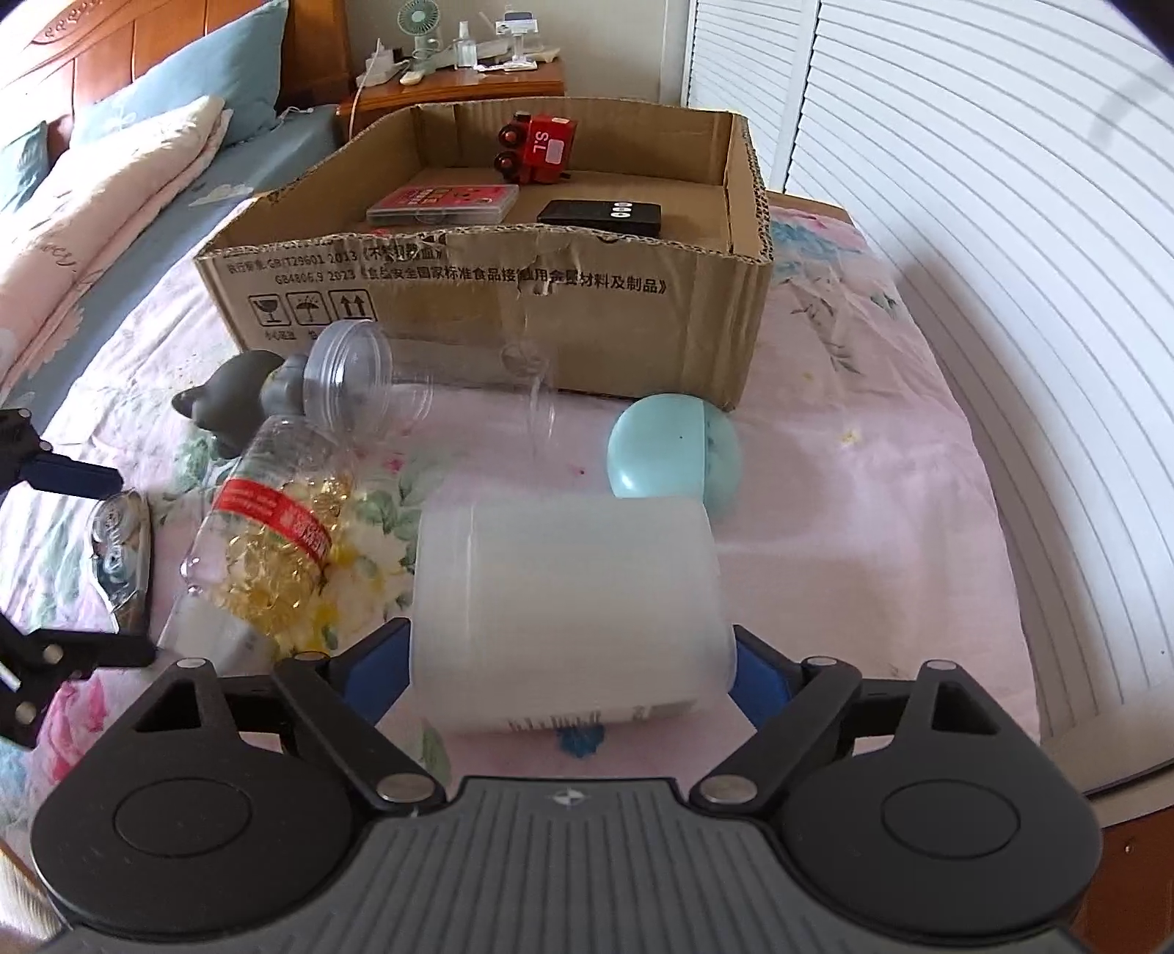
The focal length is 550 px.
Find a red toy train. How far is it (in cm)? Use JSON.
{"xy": [535, 147], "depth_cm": 31.6}
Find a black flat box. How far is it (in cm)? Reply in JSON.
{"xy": [599, 217], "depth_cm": 27.6}
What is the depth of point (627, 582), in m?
0.12
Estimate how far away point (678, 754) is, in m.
0.15
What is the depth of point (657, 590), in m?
0.12
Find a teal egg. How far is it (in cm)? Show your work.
Location: (672, 456)
Edge pixels: (610, 435), (741, 467)
Span in the image = √((741 − 610)² + (467 − 435)²) = 135 px
Actual span ≈ 5.0 cm
Distance = focal length × actual span / span in the image = 550 × 5.0 / 135 = 20.4 cm
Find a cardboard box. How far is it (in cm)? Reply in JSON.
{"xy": [513, 287], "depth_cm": 18.9}
